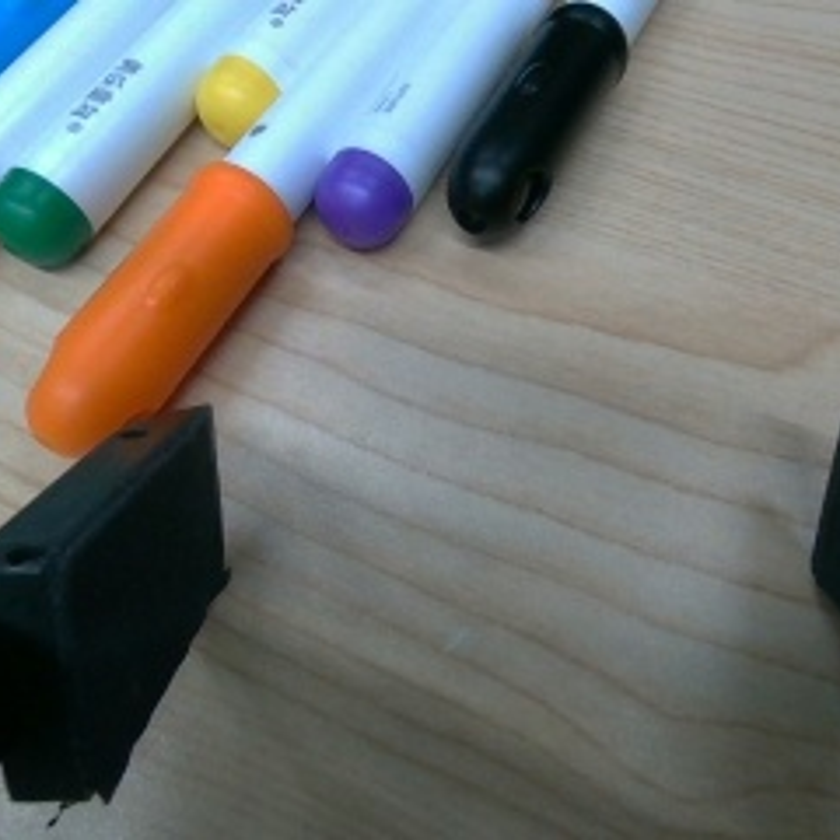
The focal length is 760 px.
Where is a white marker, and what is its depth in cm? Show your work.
Pixel: (397, 145)
Opposite edges: (390, 84), (459, 132)
Apparent size = √((459 - 390)² + (132 - 84)²) = 84 px
True size ≈ 1.4 cm
Depth = focal length · true size / apparent size = 760 · 1.4 / 84 = 12.7 cm
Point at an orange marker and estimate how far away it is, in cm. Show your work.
Pixel: (131, 341)
Opposite edges: (194, 180), (278, 253)
Apparent size = √((278 - 194)² + (253 - 180)²) = 111 px
True size ≈ 1.6 cm
Depth = focal length · true size / apparent size = 760 · 1.6 / 111 = 11.0 cm
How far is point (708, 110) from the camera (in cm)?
14.2
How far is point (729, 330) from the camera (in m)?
0.120
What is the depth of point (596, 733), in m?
0.093
